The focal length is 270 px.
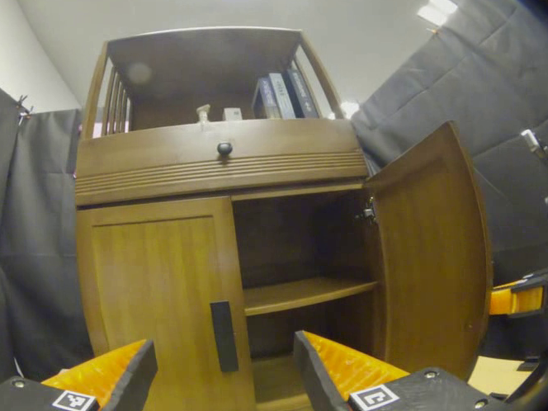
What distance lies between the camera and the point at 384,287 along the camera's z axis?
0.490 metres

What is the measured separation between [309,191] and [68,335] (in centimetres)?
114.9

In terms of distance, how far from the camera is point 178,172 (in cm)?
45.9

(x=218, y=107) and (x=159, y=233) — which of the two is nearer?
(x=159, y=233)

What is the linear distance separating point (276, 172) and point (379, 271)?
0.317 metres

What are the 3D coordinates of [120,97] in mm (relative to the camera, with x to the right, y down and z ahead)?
(-529, -454, 761)

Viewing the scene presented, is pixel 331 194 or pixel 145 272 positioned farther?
pixel 331 194

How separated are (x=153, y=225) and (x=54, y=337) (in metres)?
0.947

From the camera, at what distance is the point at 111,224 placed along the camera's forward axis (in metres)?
0.403

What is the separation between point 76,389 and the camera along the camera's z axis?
60 mm

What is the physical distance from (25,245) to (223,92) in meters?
1.128

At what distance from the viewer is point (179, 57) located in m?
0.738

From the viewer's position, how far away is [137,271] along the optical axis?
396 millimetres

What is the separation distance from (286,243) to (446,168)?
0.587 m

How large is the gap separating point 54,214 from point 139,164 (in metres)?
0.836

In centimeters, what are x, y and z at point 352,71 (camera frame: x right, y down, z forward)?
(79.9, -139.3, 210.2)

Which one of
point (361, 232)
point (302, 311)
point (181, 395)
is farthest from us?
point (302, 311)

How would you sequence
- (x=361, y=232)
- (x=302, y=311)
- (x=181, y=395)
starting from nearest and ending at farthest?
(x=181, y=395) < (x=361, y=232) < (x=302, y=311)

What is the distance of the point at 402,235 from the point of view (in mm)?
451

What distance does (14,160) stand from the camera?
2.661 feet

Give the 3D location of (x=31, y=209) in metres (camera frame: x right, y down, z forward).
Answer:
(-1.061, 0.012, 0.807)

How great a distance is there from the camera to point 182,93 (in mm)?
907

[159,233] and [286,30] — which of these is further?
[286,30]
